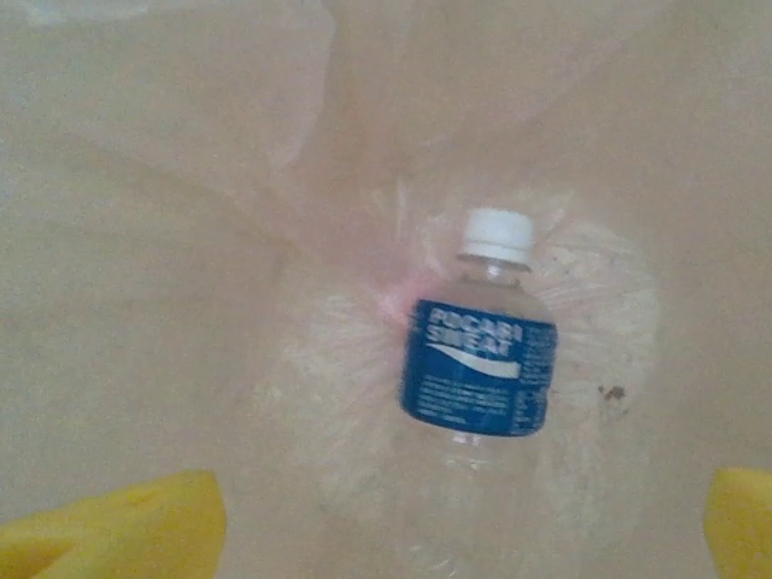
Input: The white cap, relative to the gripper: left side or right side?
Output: The white cap? right.
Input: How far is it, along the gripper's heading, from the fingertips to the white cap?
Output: About 6.2in.
